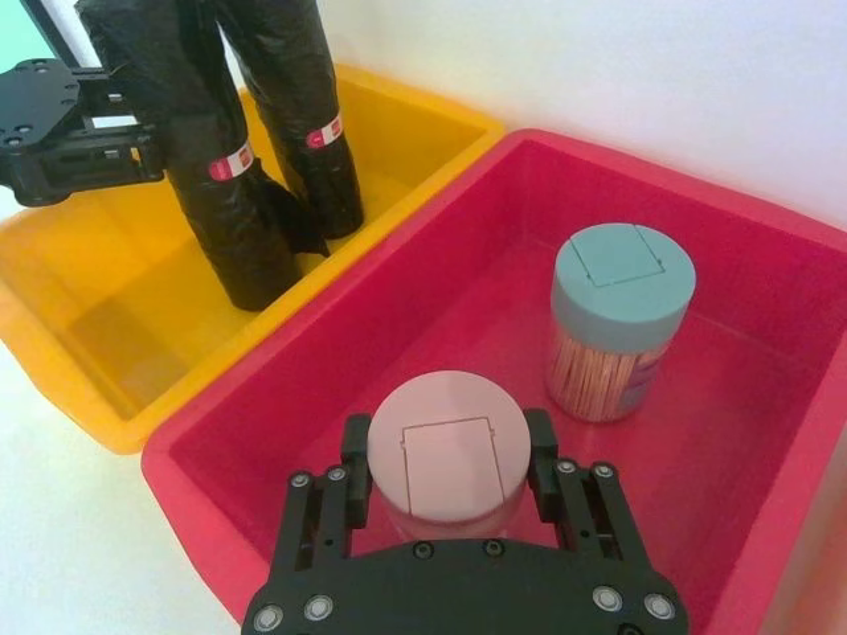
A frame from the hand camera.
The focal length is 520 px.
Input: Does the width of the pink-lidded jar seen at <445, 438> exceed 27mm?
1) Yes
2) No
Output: 1
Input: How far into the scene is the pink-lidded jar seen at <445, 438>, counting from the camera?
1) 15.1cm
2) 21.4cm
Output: 1
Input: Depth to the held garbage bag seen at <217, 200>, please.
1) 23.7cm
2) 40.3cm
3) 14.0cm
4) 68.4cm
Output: 1
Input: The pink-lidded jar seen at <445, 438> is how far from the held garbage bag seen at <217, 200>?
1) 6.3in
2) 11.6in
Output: 1
